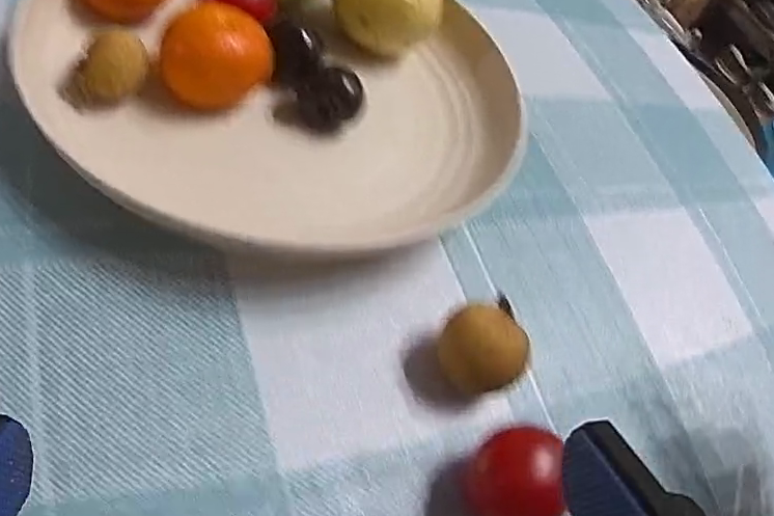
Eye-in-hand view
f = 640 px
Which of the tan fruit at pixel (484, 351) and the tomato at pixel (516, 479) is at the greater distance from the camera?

The tan fruit.

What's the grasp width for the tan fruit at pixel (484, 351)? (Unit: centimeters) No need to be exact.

3 cm.

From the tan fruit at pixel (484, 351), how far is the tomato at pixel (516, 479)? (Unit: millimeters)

40 mm.

